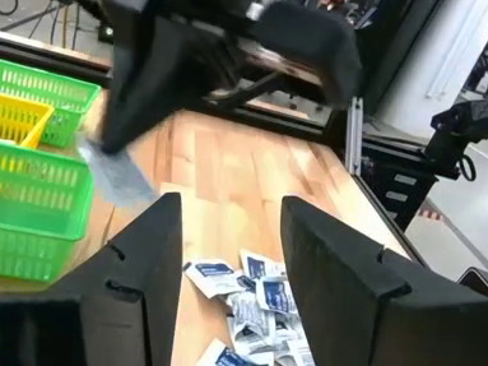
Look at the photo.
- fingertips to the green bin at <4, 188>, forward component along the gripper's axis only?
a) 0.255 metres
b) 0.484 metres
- a
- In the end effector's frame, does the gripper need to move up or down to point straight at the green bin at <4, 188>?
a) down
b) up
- a
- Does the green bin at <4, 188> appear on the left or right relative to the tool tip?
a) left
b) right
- a
